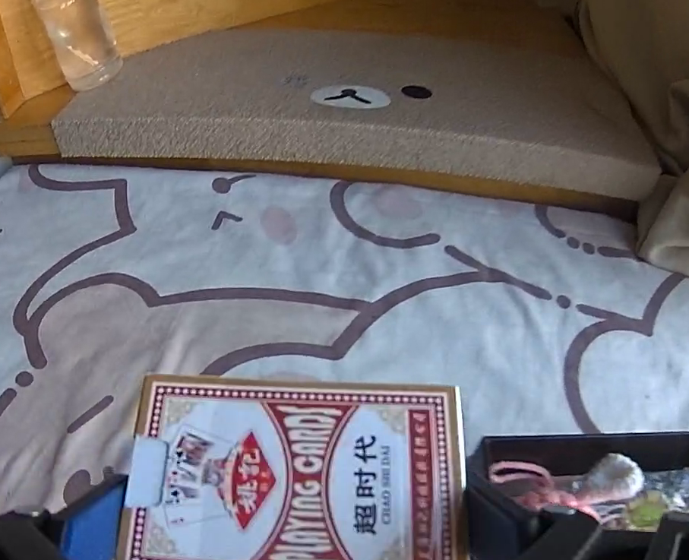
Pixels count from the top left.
How far does the wooden ledge at pixel (451,12) lie from the point of view of this shot?

That's 669 mm.

the black tray at pixel (629,446) or the playing card box at pixel (298,488) nearer to camera

The playing card box is closest.

What's the distance to the point at (519,397) from the camera position?

Maybe 345 mm.

The playing card box at pixel (298,488) from the black tray at pixel (629,446), distance?

~219 mm

